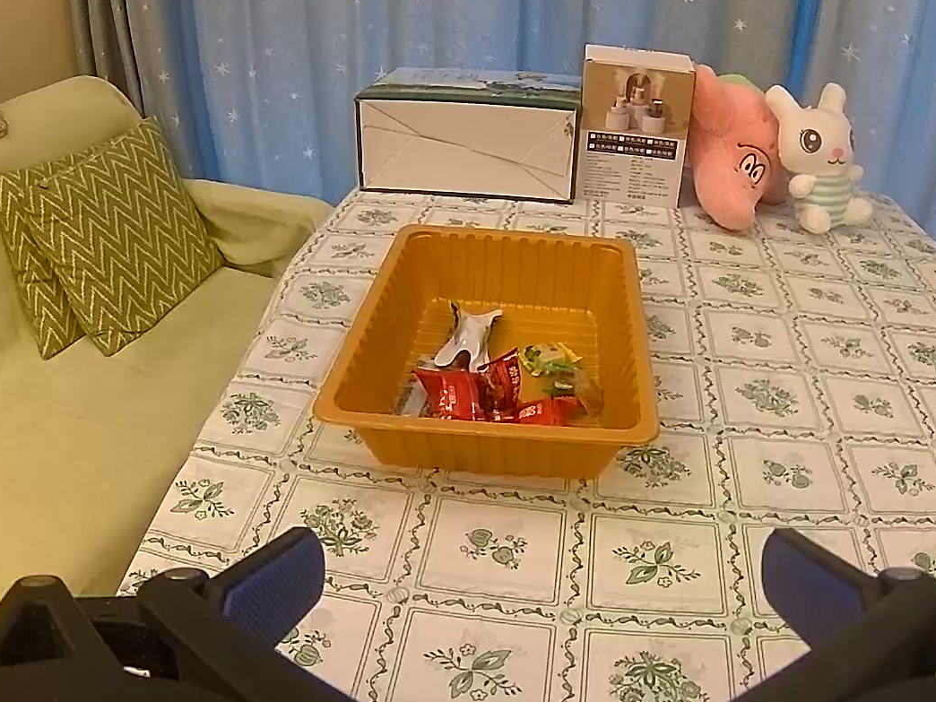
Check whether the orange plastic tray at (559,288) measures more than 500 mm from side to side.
nope
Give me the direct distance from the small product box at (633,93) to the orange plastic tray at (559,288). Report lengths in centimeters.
30.0 cm
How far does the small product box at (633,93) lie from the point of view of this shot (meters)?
0.743 m
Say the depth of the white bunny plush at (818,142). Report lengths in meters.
0.735 m
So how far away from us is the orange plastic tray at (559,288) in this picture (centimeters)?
61.1 cm
